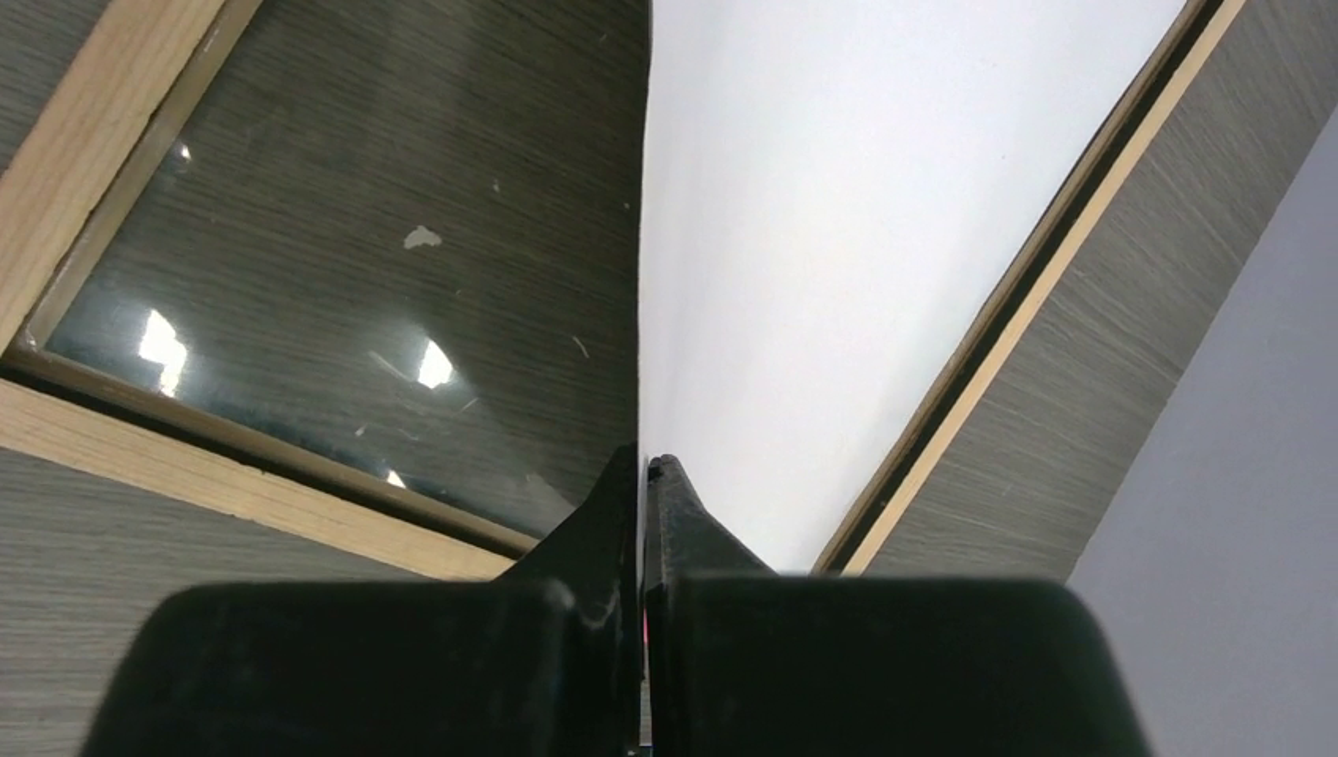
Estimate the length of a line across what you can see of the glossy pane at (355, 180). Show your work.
Actual span ≈ 13.3 cm
Opposite edges: (190, 117), (634, 287)
Apparent span = √((634 - 190)² + (287 - 117)²) = 475 px
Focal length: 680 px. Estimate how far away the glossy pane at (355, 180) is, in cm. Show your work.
Depth = focal length · actual span / apparent span = 680 · 13.3 / 475 = 19.0 cm
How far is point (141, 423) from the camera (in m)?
0.17
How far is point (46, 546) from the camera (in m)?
0.18
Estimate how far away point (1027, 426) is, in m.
0.40
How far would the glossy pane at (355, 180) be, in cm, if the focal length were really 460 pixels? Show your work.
Depth = focal length · actual span / apparent span = 460 · 13.3 / 475 = 12.9 cm
